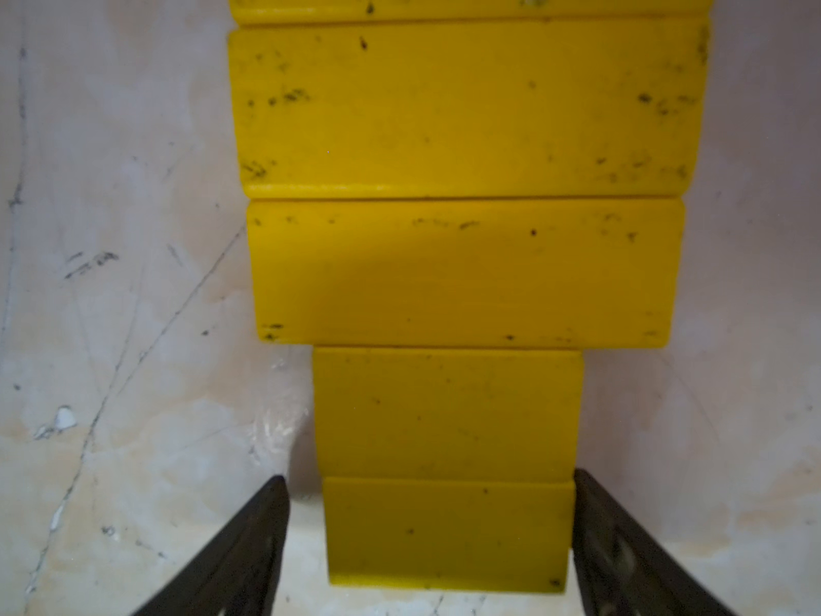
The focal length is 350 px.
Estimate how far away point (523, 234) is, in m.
0.071
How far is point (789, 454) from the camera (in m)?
0.095
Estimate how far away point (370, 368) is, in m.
0.078
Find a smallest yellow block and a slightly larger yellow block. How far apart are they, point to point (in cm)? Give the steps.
Smallest yellow block: pixel (447, 534), depth ~ 8.4 cm
Slightly larger yellow block: pixel (447, 414), depth ~ 7.9 cm
Gap in the image plane ~ 2.9 cm
Depth gap = 8.4 - 7.9 = 0.5 cm
Straight-line distance = sqrt(gap in the image plane**2 + depth gap**2) = sqrt(2.9**2 + 0.5**2) = 2.9 cm
